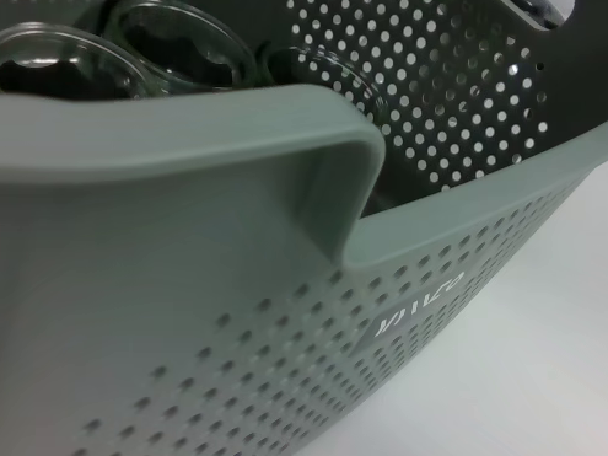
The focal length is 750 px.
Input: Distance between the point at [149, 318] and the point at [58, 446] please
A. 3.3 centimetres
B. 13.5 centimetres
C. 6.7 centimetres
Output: A. 3.3 centimetres
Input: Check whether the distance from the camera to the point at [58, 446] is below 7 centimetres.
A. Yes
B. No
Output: B. No
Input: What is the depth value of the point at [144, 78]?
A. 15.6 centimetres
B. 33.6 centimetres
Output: B. 33.6 centimetres
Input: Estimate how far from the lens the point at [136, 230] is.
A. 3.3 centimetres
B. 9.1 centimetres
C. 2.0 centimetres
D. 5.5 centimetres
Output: B. 9.1 centimetres
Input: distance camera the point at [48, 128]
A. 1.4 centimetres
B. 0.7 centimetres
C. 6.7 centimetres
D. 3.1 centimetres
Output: C. 6.7 centimetres
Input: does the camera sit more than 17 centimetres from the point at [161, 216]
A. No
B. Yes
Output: A. No
